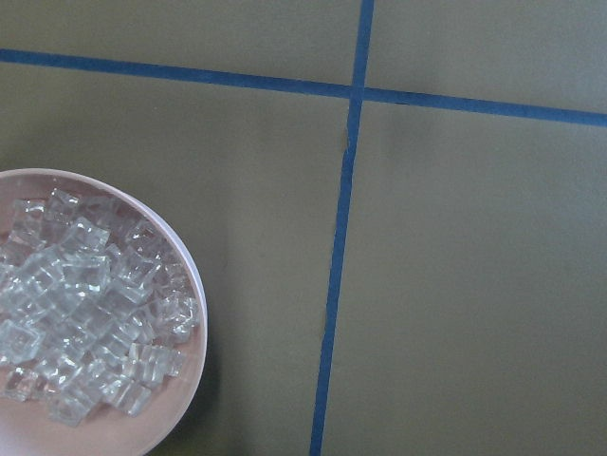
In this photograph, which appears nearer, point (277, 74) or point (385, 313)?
point (277, 74)

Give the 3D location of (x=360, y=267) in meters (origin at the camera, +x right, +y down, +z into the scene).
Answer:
(0.047, 0.034, 0.369)

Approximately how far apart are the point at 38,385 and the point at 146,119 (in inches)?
8.56

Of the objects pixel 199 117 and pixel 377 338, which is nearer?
pixel 199 117

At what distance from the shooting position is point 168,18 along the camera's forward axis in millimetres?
344

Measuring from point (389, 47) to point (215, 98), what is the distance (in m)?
0.144

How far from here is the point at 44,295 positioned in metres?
0.307

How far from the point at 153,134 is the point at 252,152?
0.267 feet

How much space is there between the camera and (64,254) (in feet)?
1.006

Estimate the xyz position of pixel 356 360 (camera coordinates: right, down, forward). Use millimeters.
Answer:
(44, 115, 378)

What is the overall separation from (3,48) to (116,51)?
0.295 ft

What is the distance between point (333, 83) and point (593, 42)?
0.211 metres

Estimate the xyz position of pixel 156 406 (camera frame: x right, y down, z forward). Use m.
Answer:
(-0.109, 0.132, 0.323)

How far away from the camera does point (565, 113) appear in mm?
356

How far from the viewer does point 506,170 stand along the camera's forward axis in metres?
0.360

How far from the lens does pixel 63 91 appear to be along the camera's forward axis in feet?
1.147

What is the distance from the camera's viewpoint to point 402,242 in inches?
14.43

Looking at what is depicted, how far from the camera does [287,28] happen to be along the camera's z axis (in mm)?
346

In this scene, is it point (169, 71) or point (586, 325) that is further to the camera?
point (586, 325)

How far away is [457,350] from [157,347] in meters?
0.246

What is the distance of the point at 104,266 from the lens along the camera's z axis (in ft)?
0.990
